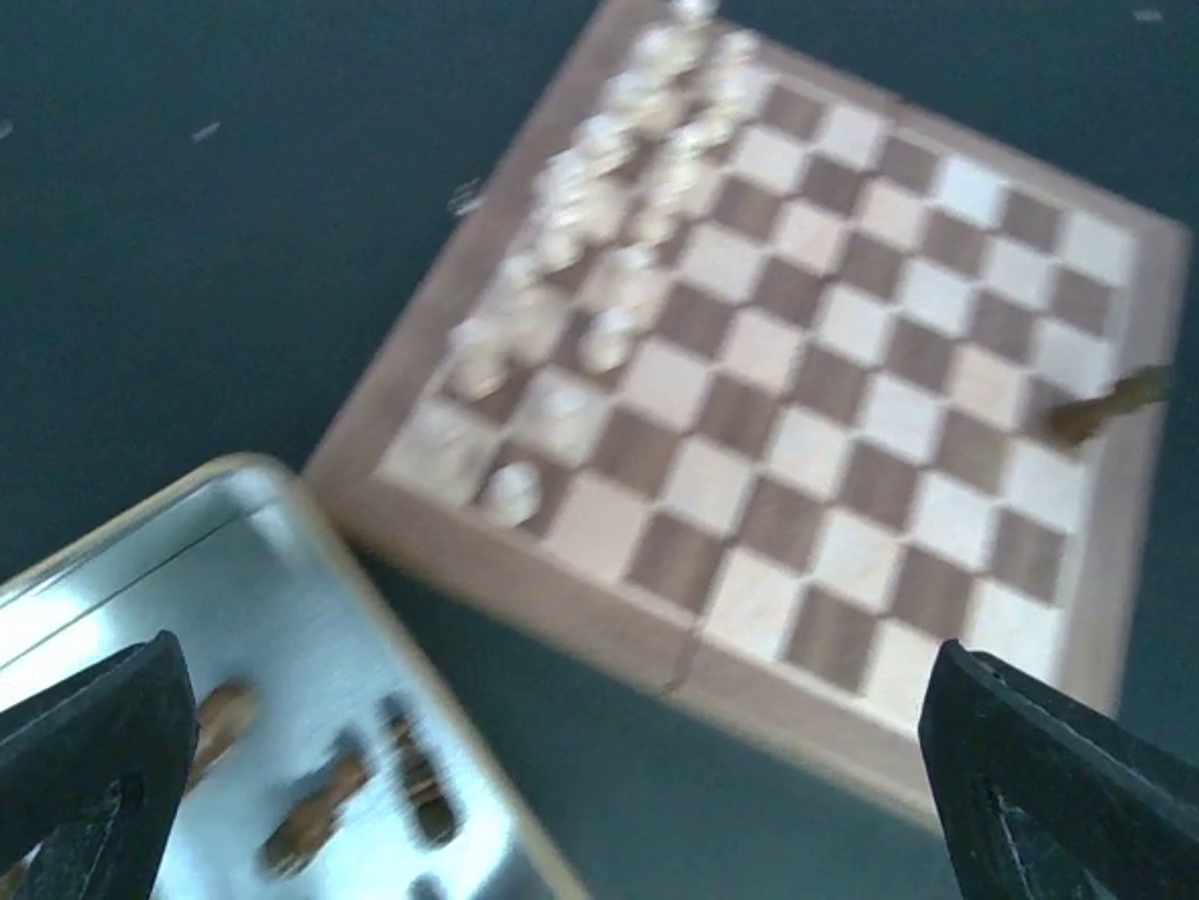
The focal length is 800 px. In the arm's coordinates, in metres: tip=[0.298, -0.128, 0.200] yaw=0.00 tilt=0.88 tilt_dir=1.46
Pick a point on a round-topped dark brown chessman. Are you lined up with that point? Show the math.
Round-topped dark brown chessman: pixel (224, 715)
Where the gripper would land if lowered vertically: (488, 749)
Error right in the image ~ -0.083 m
Error up in the image ~ 0.008 m
Image right, in the arm's axes = (cos(yaw), sin(yaw)) = (cos(0.00), sin(0.00)) = (1.000, 0.000)
Image up, in the arm's axes = (-sin(yaw), cos(yaw)) = (0.000, 1.000)
Move = error right * image right + error up * image up = -0.083 * (1.000, 0.000) + 0.008 * (0.000, 1.000) = (-0.083, 0.008) m
Goal = tip + move = (0.298, -0.128) + (-0.083, 0.008) = (0.215, -0.120) m
Length of the move = sqrt((-0.083)**2 + 0.008**2) = 0.083 m
Lined up (within 0.02 m)? 0.083 >= 0.02, so no
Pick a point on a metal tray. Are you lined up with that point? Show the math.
Metal tray: pixel (224, 563)
Where the gripper would land if lowered vertically: (488, 749)
Error right in the image ~ -0.095 m
Error up in the image ~ 0.059 m
Image right, in the arm's axes = (cos(yaw), sin(yaw)) = (cos(0.00), sin(0.00)) = (1.000, 0.000)
Image up, in the arm's axes = (-sin(yaw), cos(yaw)) = (0.000, 1.000)
Move = error right * image right + error up * image up = -0.095 * (1.000, 0.000) + 0.059 * (0.000, 1.000) = (-0.095, 0.059) m
Goal = tip + move = (0.298, -0.128) + (-0.095, 0.059) = (0.203, -0.069) m
Length of the move = sqrt((-0.095)**2 + 0.059**2) = 0.112 m
Lined up (within 0.02 m)? 0.112 >= 0.02, so no
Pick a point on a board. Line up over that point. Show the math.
Board: pixel (813, 487)
Where the gripper would land if lowered vertically: (488, 749)
Error right in the image ~ 0.114 m
Error up in the image ~ 0.089 m
Image right, in the arm's axes = (cos(yaw), sin(yaw)) = (cos(0.00), sin(0.00)) = (1.000, 0.000)
Image up, in the arm's axes = (-sin(yaw), cos(yaw)) = (0.000, 1.000)
Move = error right * image right + error up * image up = 0.114 * (1.000, 0.000) + 0.089 * (0.000, 1.000) = (0.114, 0.089) m
Goal = tip + move = (0.298, -0.128) + (0.114, 0.089) = (0.412, -0.039) m
Length of the move = sqrt(0.114**2 + 0.089**2) = 0.145 m
Lined up before the move (within 0.02 m)? 0.145 >= 0.02, so no
